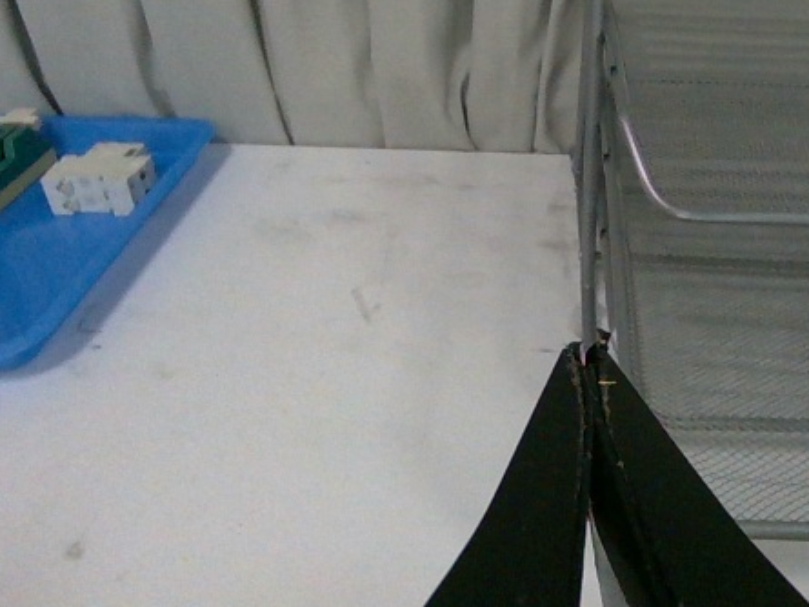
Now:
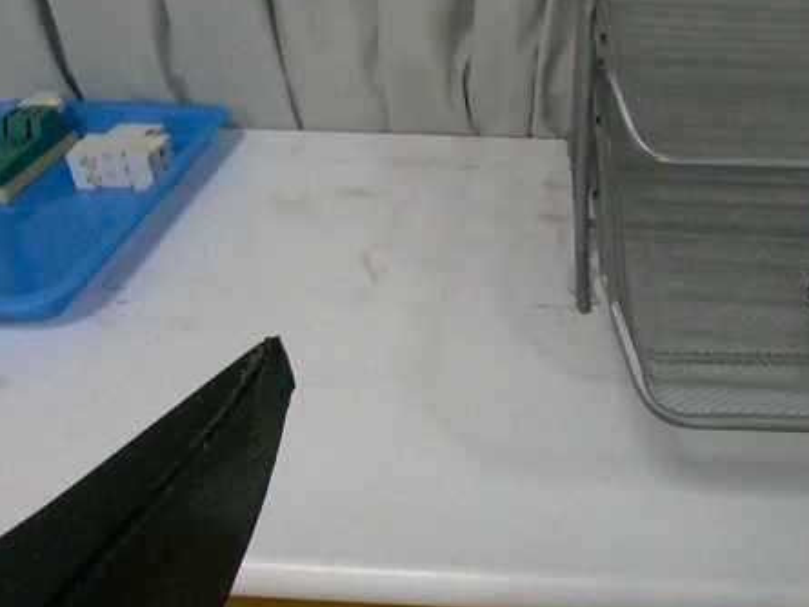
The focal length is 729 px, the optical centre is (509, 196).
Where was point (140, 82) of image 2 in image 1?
[121, 95]
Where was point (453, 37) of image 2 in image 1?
[451, 48]
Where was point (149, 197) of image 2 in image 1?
[130, 224]
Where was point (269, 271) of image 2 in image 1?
[255, 311]
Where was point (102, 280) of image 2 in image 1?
[77, 321]
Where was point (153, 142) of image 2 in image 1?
[133, 165]
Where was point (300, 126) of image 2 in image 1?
[291, 141]
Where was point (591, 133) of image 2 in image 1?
[599, 167]
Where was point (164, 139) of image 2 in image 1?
[145, 160]
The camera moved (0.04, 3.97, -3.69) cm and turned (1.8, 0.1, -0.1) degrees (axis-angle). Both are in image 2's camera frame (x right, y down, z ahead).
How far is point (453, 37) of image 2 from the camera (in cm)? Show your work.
In image 1: (451, 48)
Lens distortion: small
Without the rotation = (451, 48) rotated by (-1.8, -0.1, 0.1) degrees = (450, 72)
Parallax in y = 72 - 37 = 35 px
Pixels from centre = 72 - 196 = -124 px
Depth = (focal length × move down - pixels from centre × move ahead) / parallax = (729 × 3.97 - (-124) × (-3.69)) / 35 = (2894.13 - 457.56) / 35 = 2436.57 / 35 = 69.6 cm
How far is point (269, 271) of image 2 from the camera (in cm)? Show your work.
In image 1: (255, 311)
Lens distortion: small
Without the rotation = (255, 311) rotated by (-1.8, -0.1, 0.1) degrees = (252, 334)
Parallax in y = 334 - 271 = 63 px
Pixels from centre = 334 - 196 = 138 px
Depth = (focal length × move down - pixels from centre × move ahead) / parallax = (729 × 3.97 - 138 × (-3.69)) / 63 = (2894.13 - (-509.22)) / 63 = 3403.35 / 63 = 54.0 cm
